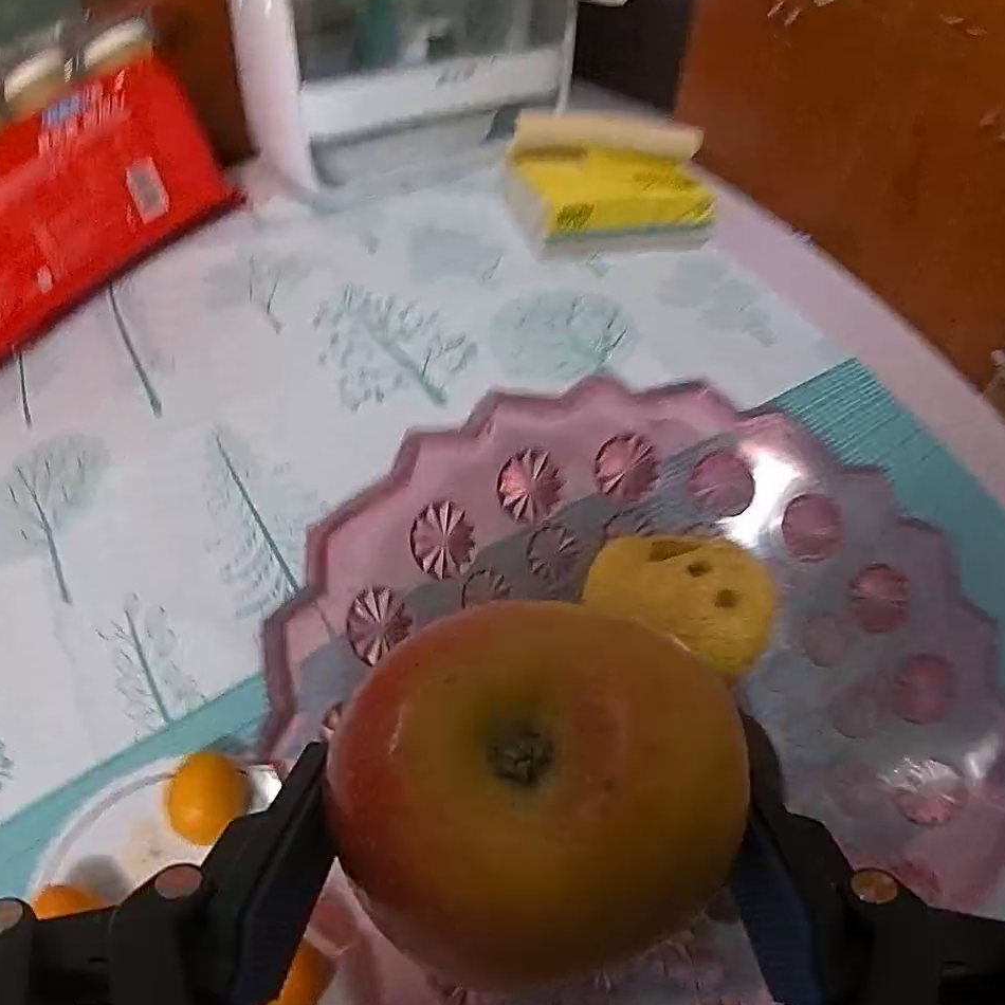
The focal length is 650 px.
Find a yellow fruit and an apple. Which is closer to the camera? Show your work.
Yellow fruit: at (681, 603), depth ≈ 20.5 cm
Apple: at (535, 790), depth ≈ 7.8 cm
Comparison: 7.8 < 20.5
Closer to the camera: apple
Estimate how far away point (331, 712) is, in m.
0.201
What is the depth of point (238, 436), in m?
0.321
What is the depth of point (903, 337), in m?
0.407
